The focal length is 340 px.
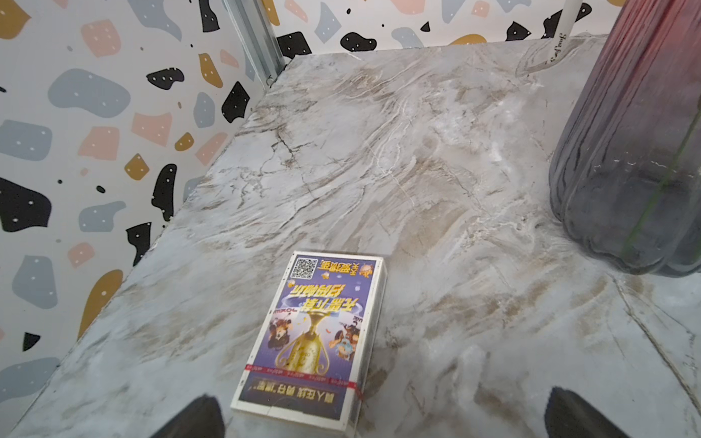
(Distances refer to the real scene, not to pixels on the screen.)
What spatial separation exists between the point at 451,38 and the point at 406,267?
312 mm

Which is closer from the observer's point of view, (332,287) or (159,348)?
(332,287)

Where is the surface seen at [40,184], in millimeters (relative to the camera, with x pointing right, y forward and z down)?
(-241, 293, -26)

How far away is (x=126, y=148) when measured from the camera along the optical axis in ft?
1.164

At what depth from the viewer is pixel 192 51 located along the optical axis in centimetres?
41.6

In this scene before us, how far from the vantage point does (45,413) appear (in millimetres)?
217

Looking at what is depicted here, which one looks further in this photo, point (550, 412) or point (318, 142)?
point (318, 142)

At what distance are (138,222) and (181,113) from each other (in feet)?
0.408

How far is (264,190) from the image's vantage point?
0.998 ft

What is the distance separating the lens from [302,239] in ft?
0.845

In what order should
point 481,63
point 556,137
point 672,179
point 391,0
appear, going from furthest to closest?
1. point 391,0
2. point 481,63
3. point 556,137
4. point 672,179

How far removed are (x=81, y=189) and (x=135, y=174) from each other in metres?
0.050

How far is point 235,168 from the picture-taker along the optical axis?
336mm

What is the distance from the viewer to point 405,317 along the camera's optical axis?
197 mm

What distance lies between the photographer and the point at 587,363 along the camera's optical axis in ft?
0.510

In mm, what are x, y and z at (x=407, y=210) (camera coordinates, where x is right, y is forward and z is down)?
(44, 251, -6)

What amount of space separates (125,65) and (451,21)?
346mm

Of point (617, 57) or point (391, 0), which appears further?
point (391, 0)

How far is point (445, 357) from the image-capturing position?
0.176m

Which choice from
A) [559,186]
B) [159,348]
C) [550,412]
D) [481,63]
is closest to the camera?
[550,412]

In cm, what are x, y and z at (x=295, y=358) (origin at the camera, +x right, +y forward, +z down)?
(-2.8, 17.9, 6.7)

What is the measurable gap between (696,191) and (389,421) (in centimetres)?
16.7

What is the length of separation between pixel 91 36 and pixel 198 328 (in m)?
0.270
